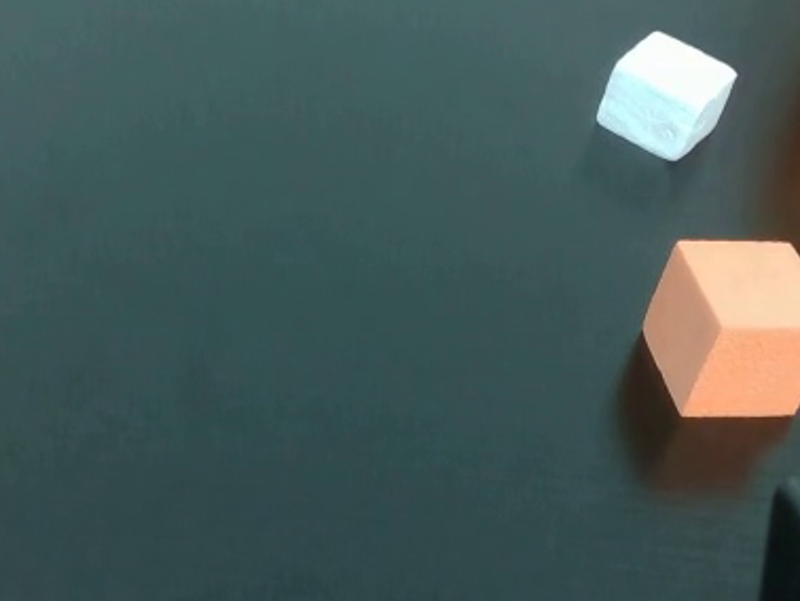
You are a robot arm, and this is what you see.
The white cube seen at (667, 94) — how wide is it in reality? Round it. -> 4 centimetres
Is the white cube seen at (667, 94) farther from the camera than the orange cube seen at (735, 329), or is it the other way around? -> The white cube
